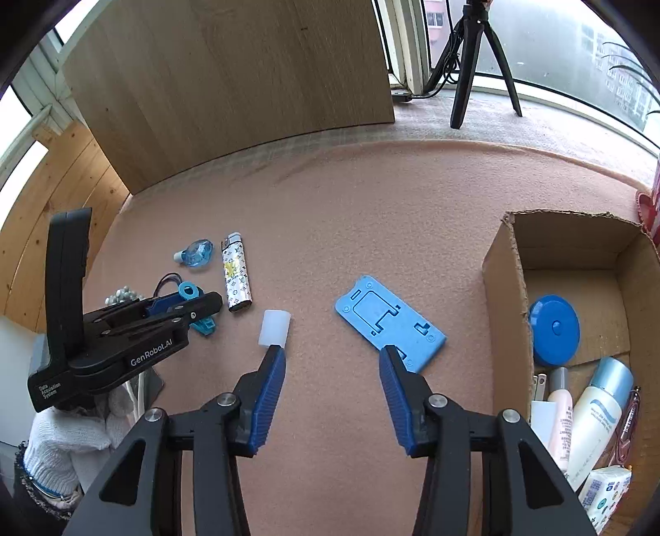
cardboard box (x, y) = <505, 288>
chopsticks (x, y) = not in this picture
